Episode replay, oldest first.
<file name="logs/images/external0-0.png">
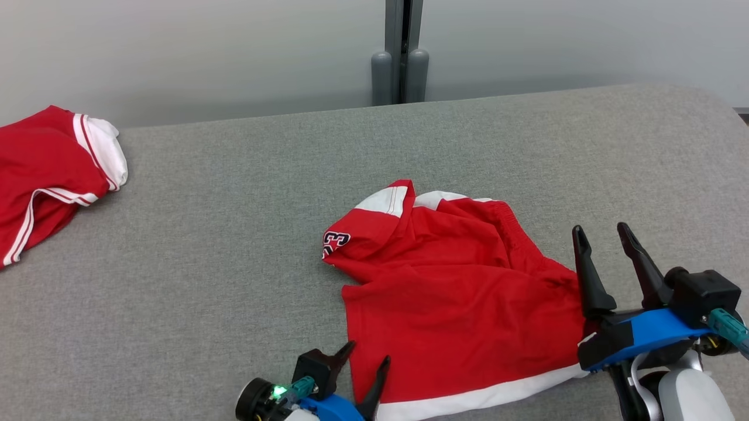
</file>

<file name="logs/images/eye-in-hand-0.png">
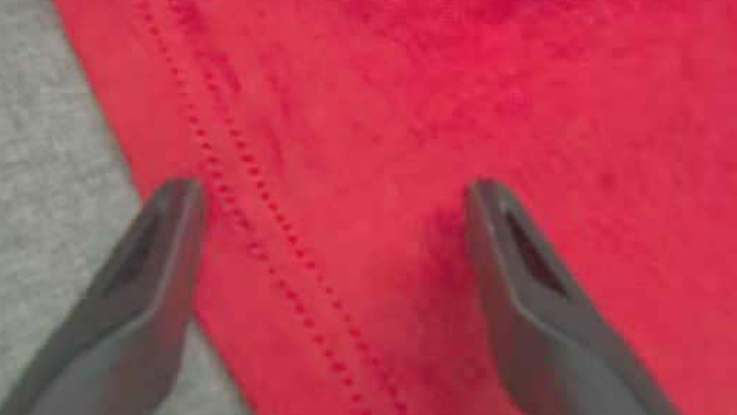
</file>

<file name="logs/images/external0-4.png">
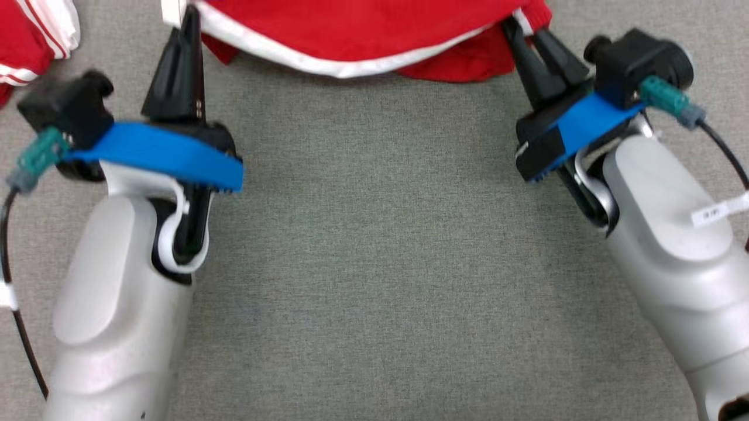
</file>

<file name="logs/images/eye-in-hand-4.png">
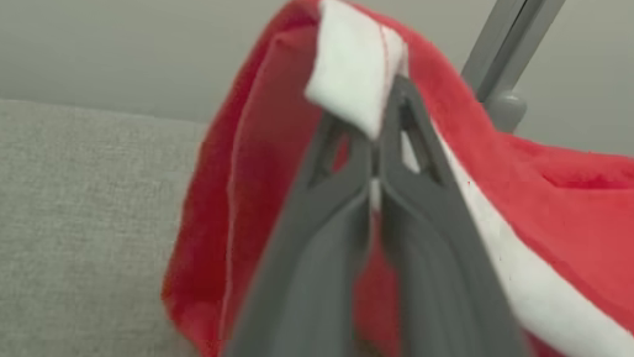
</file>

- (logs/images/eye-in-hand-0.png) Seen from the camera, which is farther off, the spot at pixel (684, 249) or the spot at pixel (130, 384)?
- The spot at pixel (684, 249)
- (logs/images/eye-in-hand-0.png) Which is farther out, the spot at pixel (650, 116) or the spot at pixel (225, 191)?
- The spot at pixel (650, 116)
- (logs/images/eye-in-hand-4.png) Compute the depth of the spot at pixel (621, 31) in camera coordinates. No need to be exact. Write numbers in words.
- Twenty-one inches
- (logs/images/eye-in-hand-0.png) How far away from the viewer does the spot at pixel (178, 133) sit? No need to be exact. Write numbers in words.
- Four inches
